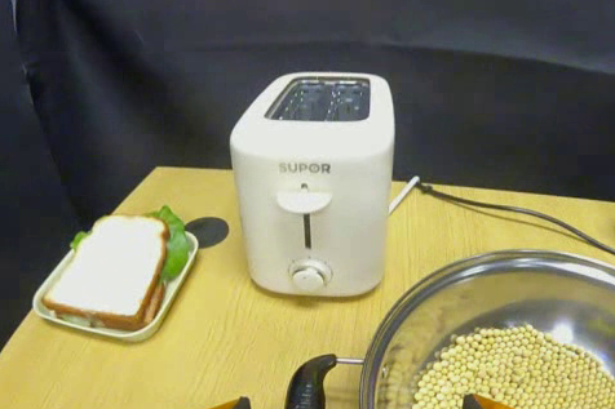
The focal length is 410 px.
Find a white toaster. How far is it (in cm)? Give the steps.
Pixel: (310, 141)
Edges: (235, 184), (390, 184)
Span in the image = 390 − 235 = 155 px
Physical span ≈ 10.4 cm
Distance = focal length × physical span ÷ span in the image = 410 × 10.4 ÷ 155 = 27.5 cm
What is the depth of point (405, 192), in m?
0.466
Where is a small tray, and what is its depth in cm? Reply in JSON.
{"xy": [138, 334], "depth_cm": 26.3}
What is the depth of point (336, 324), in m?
0.311
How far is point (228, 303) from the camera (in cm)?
31.8
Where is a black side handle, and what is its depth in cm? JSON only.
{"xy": [304, 399], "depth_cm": 18.7}
